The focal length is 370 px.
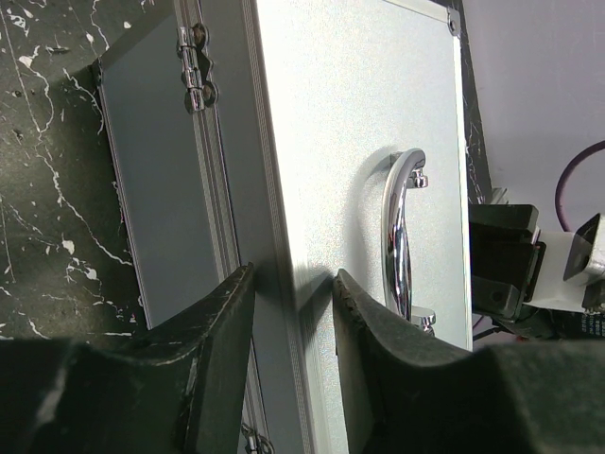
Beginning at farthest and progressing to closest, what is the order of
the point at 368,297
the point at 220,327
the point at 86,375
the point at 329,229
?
the point at 329,229 → the point at 368,297 → the point at 220,327 → the point at 86,375

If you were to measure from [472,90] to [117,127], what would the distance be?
62.4 centimetres

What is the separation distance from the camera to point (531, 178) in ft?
2.316

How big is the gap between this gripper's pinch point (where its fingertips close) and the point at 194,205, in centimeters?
5.4

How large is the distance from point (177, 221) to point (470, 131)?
61.2cm

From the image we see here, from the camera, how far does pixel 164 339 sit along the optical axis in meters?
0.078

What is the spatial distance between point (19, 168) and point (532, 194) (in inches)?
31.84

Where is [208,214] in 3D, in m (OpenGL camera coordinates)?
(-0.036, 0.006, -0.154)

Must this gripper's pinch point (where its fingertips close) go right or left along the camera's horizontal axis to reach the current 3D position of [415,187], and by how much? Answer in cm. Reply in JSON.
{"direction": "right", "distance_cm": 5.8}

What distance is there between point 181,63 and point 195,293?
10.4cm

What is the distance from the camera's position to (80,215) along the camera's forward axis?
225mm

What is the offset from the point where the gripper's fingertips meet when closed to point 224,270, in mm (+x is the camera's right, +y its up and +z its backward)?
(-28, 2, -6)

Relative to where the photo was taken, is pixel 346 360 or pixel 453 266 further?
pixel 453 266

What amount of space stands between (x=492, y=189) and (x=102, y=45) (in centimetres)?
71.4

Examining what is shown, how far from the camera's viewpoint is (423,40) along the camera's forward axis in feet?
0.618

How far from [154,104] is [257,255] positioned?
0.304 ft

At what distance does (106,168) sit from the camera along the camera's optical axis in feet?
0.768

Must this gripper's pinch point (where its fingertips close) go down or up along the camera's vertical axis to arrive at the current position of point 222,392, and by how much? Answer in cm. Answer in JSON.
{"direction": "down", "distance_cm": 2.1}

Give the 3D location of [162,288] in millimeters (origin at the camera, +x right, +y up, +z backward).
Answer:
(-79, -35, -219)

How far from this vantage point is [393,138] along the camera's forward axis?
173mm

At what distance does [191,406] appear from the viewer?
0.064 metres

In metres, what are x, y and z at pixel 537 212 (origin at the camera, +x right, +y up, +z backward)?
(0.181, 0.013, -0.274)

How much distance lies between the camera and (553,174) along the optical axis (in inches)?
26.74

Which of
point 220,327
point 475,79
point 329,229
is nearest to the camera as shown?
point 220,327

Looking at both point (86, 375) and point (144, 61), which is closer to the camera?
point (86, 375)

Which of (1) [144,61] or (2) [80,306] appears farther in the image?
(2) [80,306]

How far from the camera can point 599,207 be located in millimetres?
662
